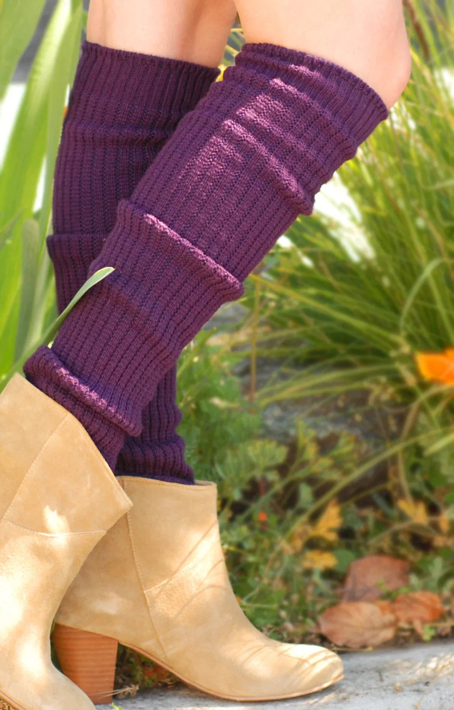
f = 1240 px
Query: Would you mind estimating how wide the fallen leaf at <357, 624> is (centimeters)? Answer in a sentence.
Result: To grasp the fallen leaf at <357, 624>, the gripper must open about 4.8cm.
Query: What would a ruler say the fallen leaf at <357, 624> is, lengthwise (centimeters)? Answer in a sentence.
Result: The longest measurement of the fallen leaf at <357, 624> is around 8.2cm.
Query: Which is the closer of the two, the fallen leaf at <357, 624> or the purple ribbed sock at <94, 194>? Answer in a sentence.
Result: Measured from the camera, the closer of the fallen leaf at <357, 624> and the purple ribbed sock at <94, 194> is the purple ribbed sock.
